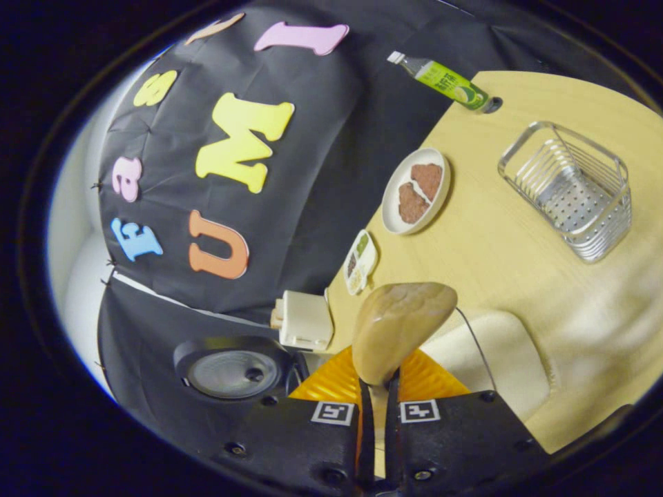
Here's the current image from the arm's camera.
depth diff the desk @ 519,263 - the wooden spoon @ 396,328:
0.104 m.
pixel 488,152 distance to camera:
0.247 m.
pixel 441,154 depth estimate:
0.328 m.
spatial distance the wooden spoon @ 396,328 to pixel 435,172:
0.374 m.
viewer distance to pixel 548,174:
0.144 m.
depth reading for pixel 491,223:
0.230 m.
